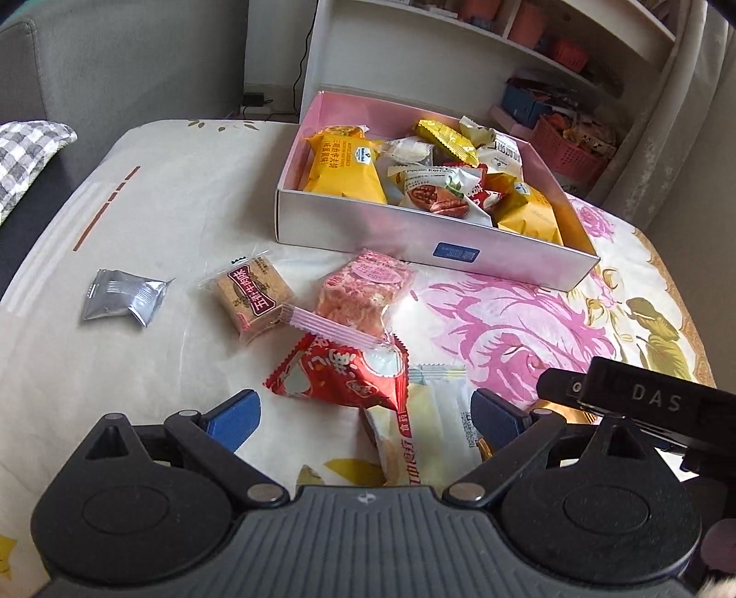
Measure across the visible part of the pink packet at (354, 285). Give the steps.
Physical span ≈ 3.6 cm
Edge pixels: (328, 275), (394, 302)
Span in pixels = √((394 − 328)² + (302 − 275)²) = 71 px
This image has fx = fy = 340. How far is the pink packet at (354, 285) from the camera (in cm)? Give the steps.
Depth = focal length × physical span ÷ span in pixels = 340 × 3.6 ÷ 71 = 17.2 cm
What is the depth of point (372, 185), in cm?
23.5
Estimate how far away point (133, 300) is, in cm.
16.7
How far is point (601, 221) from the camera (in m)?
0.378
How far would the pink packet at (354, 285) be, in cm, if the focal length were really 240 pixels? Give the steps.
Depth = focal length × physical span ÷ span in pixels = 240 × 3.6 ÷ 71 = 12.2 cm
